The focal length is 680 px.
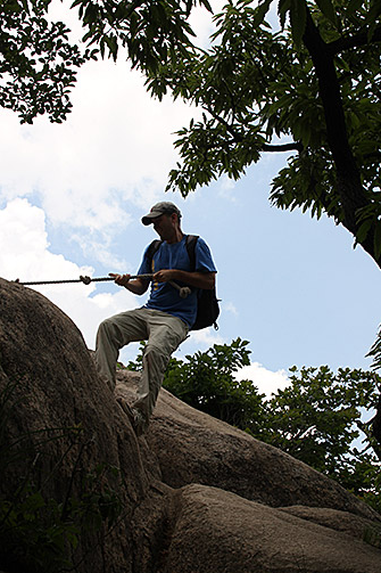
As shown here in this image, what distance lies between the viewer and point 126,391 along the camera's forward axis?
8350 millimetres

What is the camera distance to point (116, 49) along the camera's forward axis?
209 inches

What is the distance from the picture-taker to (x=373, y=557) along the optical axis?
16.8 ft

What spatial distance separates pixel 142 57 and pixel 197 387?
739 cm

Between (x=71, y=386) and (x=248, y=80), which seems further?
(x=248, y=80)

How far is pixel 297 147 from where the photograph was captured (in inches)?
272

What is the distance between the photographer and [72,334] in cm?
562

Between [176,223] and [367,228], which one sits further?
[176,223]

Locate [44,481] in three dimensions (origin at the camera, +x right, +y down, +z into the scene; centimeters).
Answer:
(-78, 104, 361)

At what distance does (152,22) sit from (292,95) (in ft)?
4.05

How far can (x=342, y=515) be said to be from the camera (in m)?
6.76

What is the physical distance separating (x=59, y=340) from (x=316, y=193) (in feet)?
9.21

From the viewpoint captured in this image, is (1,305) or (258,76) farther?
(258,76)

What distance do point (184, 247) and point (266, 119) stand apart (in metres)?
1.64

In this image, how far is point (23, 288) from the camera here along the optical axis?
18.1ft

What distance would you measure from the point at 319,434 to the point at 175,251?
27.0ft

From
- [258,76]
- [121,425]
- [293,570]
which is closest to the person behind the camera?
[293,570]

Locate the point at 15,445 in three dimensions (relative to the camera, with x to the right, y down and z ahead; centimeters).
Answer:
(-100, 91, 386)

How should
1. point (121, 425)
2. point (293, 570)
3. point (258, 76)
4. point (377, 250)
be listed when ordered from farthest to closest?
point (258, 76) > point (121, 425) > point (293, 570) > point (377, 250)

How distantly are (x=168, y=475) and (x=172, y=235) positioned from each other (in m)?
2.52

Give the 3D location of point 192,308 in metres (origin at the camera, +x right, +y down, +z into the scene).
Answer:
(0.02, 0.22, 6.78)

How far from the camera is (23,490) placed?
331 cm

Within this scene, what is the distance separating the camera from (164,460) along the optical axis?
7234mm
